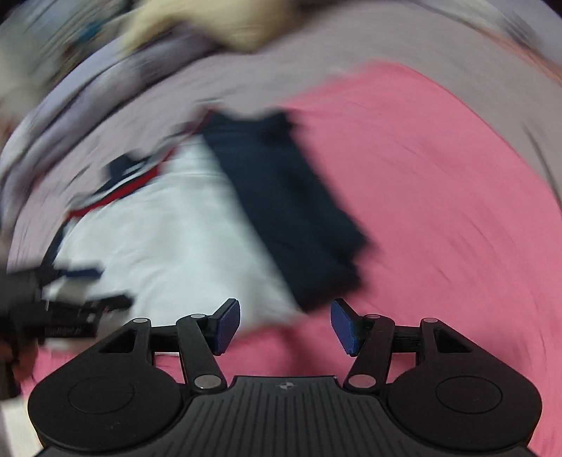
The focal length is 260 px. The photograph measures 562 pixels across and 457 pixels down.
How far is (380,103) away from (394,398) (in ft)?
1.042

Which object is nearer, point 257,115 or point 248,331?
point 248,331

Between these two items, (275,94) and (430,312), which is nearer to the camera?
(430,312)

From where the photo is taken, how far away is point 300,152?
26.8 cm

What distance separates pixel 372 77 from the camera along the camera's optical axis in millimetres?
298

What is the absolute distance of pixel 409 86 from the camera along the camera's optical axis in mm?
271

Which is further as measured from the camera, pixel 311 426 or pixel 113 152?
pixel 113 152

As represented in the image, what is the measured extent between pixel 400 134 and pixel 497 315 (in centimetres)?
20.0

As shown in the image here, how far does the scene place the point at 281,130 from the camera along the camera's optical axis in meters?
0.293

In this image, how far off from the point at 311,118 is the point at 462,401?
0.316 metres

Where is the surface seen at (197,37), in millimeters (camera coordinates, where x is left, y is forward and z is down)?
(236, 495, -539)

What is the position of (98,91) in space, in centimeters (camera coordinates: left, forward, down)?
(54.9, 51.4, -44.2)

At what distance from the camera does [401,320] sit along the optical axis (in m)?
0.167

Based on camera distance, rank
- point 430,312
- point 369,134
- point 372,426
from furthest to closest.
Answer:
1. point 369,134
2. point 430,312
3. point 372,426

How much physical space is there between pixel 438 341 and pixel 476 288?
0.120 meters

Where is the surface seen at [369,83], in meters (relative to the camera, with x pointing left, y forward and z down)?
(-0.112, 0.296, -0.219)

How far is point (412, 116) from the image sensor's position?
248mm

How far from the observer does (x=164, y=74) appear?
55.1 centimetres

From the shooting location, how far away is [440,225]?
7.34 inches

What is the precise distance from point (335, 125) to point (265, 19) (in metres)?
0.423

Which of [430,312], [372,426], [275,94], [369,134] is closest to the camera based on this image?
[372,426]

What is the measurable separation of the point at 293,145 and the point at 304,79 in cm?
16.2

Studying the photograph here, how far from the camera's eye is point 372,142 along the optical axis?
0.247 meters
